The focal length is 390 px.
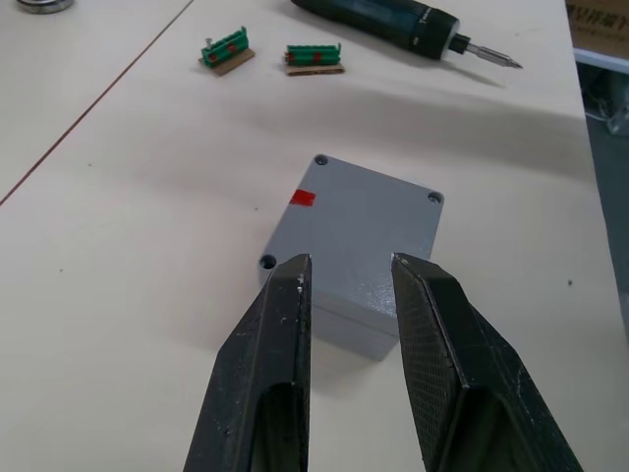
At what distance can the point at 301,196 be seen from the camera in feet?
0.609

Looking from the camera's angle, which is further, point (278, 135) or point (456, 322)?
point (278, 135)

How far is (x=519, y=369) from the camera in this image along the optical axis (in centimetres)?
6.2

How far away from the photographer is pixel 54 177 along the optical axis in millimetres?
259

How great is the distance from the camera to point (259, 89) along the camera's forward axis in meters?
0.325

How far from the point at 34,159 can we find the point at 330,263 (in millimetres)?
236

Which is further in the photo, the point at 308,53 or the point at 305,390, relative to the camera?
the point at 308,53

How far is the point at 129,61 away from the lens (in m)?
0.339

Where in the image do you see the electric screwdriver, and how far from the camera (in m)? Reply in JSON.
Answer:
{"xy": [405, 21], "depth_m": 0.340}

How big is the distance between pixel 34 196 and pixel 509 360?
288 mm

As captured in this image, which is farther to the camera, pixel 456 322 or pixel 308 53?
pixel 308 53

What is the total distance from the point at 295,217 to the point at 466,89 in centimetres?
25.2

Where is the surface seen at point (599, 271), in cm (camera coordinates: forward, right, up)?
(24.3, 18.0, -2.4)

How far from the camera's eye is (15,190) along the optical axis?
0.250 metres

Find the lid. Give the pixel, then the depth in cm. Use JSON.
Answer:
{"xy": [367, 221], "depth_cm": 18.0}

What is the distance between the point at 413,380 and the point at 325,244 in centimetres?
9.6

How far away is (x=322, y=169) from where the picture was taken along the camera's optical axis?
19.7 centimetres

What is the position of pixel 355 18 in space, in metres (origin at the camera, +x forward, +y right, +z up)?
(0.358, 0.036, 0.202)

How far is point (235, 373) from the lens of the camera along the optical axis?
0.062 m
